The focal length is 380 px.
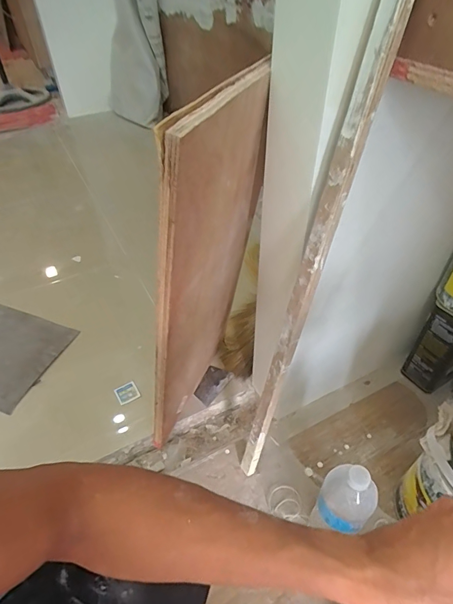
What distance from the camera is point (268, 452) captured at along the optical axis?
0.81 metres

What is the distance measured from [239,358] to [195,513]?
66.4 cm

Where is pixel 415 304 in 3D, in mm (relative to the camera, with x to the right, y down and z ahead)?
(408, 5, 827)

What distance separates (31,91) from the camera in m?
2.14

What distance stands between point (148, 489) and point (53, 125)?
2195 mm

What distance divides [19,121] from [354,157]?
233.2cm

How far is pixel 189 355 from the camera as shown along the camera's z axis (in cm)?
71.8

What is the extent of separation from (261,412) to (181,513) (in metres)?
0.37

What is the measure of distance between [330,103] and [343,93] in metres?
0.01

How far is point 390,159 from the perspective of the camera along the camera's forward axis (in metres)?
0.52

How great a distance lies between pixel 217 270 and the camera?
0.64 m

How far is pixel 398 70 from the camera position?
15.07 inches

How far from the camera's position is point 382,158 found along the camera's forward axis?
1.669 ft

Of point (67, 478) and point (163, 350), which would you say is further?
point (163, 350)

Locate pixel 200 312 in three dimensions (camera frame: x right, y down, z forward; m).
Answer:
(-0.044, 0.018, 0.643)

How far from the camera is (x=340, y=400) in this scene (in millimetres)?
904

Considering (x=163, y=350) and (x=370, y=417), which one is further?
(x=370, y=417)

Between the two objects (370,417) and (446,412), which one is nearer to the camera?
(446,412)

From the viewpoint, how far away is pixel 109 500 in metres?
0.30

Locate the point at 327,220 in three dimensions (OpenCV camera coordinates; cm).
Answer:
(12.1, -9.8, 45.8)

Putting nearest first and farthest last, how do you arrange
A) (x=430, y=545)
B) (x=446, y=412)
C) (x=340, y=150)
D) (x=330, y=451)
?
(x=430, y=545)
(x=340, y=150)
(x=446, y=412)
(x=330, y=451)

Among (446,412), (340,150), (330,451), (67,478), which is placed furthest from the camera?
(330,451)

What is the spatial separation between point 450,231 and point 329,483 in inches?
19.66
